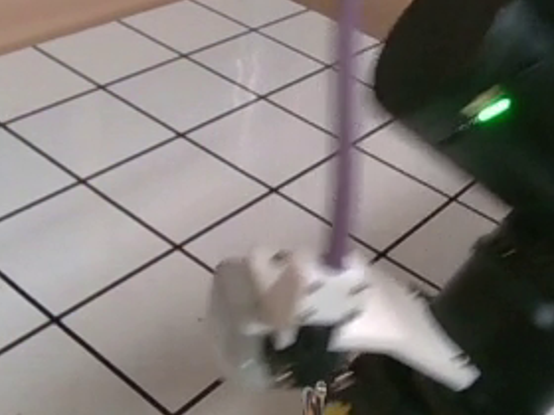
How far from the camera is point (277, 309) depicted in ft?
0.741

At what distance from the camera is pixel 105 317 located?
1.543 ft

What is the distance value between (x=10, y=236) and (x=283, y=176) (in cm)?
20.7

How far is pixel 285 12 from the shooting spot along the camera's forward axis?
86.6 cm

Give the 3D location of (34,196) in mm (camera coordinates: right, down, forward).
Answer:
(-170, -8, 554)

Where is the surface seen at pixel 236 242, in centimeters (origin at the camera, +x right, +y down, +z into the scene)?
(-2.8, 2.4, 54.0)

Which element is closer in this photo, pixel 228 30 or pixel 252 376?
pixel 252 376

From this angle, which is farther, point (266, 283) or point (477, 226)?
point (477, 226)

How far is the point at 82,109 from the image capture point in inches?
25.71

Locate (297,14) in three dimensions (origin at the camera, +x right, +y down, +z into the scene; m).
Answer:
(0.023, -0.212, 0.864)

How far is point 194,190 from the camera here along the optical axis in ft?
1.909

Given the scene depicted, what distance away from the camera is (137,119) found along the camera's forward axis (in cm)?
65.2

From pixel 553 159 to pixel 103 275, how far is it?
13.33 inches

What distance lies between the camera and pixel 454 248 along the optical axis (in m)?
0.561

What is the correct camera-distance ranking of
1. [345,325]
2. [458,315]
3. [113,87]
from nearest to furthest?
[345,325], [458,315], [113,87]

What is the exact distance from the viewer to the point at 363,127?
0.685 m

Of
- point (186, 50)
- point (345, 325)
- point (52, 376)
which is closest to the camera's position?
point (345, 325)

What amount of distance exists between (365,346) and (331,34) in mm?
636

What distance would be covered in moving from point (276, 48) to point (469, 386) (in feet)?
1.895

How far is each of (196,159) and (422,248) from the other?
189 mm

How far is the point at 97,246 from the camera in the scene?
1.708ft

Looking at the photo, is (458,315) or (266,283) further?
(458,315)

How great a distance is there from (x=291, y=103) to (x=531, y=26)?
50.0cm
